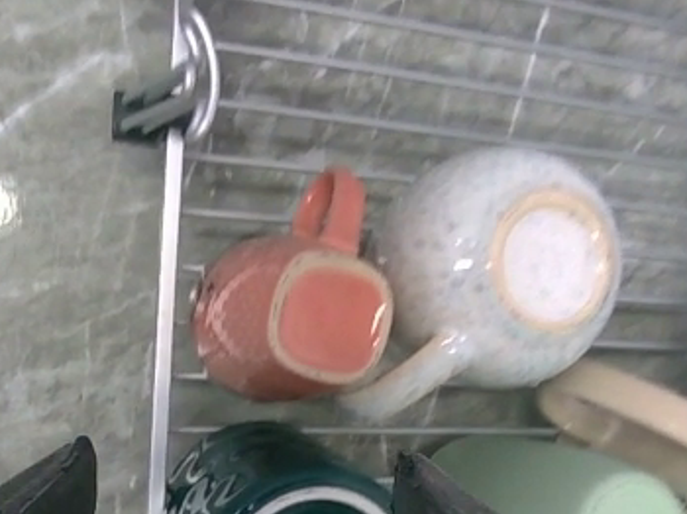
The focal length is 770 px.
Looking through the back of a transparency of this image, is the salmon mug at (291, 314) on the right or left of the cream mug at (501, 250)?
A) left
B) right
B

If the cream mug at (501, 250) is to end up where the salmon mug at (291, 314) is now, must it go left or right in the camera view?
A) right
B) left
B

